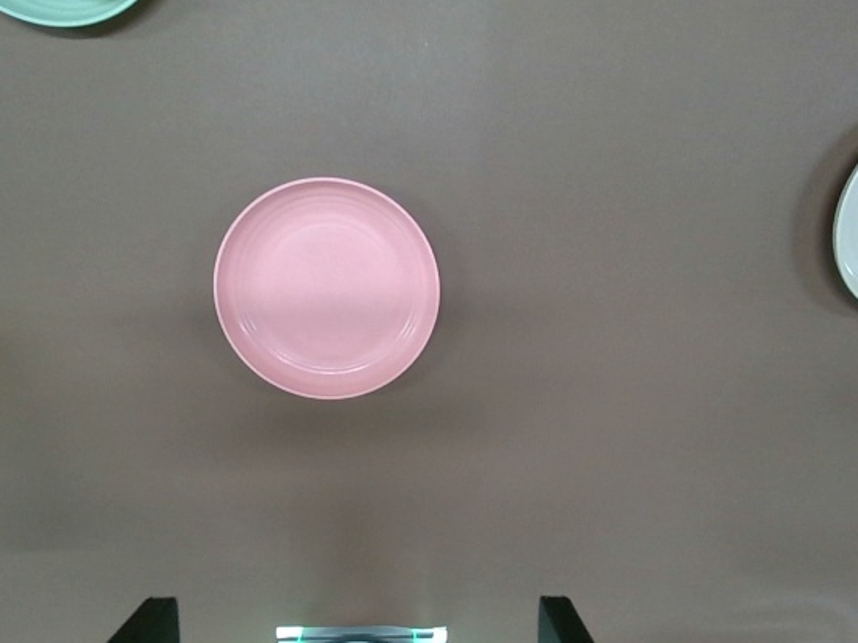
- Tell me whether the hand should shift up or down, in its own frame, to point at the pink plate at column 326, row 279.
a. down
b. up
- b
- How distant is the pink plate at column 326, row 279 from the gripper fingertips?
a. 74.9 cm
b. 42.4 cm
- b
